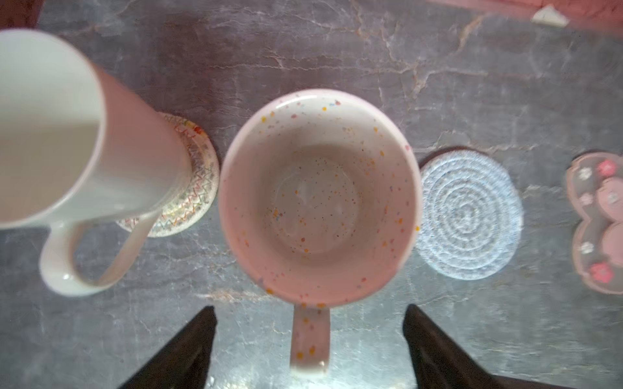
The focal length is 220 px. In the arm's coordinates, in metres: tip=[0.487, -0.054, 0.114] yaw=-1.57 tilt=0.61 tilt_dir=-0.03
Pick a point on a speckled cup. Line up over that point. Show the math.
Speckled cup: pixel (317, 202)
Spot straight below the gripper: (308, 311)
Gap right in the picture ≈ 0.008 m
Gap up in the picture ≈ 0.056 m
Picture right, in the arm's axes = (cos(yaw), sin(yaw)) = (cos(-1.57), sin(-1.57)) = (0.001, -1.000)
Picture up, in the arm's axes = (-sin(yaw), cos(yaw)) = (1.000, 0.001)
Move = gap right · picture right + gap up · picture up = 0.008 · (0.001, -1.000) + 0.056 · (1.000, 0.001) = (0.056, -0.008) m
Goal = tip + move = (0.487, -0.054) + (0.056, -0.008) = (0.543, -0.062) m
Distance to move = √(0.056² + (-0.008)²) = 0.057 m
Lined up already (within 0.02 m)? 0.057 ≥ 0.02, so no
